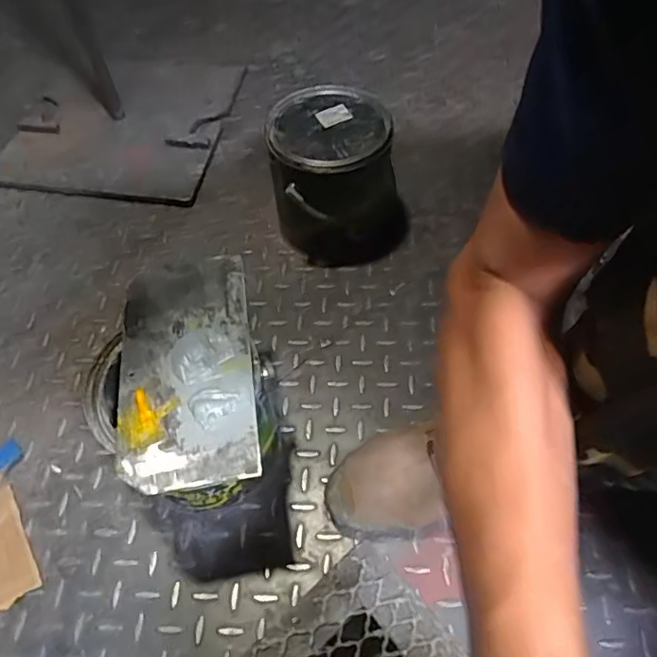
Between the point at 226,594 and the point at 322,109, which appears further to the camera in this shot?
the point at 322,109

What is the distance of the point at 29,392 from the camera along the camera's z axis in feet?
2.28

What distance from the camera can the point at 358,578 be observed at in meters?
0.47

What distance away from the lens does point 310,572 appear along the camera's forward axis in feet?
1.85

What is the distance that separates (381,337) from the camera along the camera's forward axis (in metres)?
0.72

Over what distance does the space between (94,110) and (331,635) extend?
2.830 ft

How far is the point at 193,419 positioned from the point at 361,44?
0.85 metres

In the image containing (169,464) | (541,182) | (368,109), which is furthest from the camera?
(368,109)

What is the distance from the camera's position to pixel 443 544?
22.57 inches

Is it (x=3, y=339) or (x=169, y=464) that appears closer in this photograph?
(x=169, y=464)

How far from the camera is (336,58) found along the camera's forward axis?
1.02 meters

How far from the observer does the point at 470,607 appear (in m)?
0.21

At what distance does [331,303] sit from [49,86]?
0.73 metres

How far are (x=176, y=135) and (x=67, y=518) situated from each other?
609 millimetres

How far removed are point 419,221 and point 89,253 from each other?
1.570 feet

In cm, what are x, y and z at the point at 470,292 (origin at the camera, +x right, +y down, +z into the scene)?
(7.8, -2.0, 31.1)

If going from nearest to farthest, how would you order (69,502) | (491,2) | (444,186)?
1. (69,502)
2. (444,186)
3. (491,2)

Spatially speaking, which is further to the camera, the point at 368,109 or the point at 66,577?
the point at 368,109

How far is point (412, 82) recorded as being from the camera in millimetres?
986

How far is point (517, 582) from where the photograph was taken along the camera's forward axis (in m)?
0.21

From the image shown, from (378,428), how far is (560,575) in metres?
0.43

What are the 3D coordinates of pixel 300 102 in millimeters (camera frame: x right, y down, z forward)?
(-36, -289, 717)

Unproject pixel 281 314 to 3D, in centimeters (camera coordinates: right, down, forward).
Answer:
(-6.2, -1.8, 74.3)
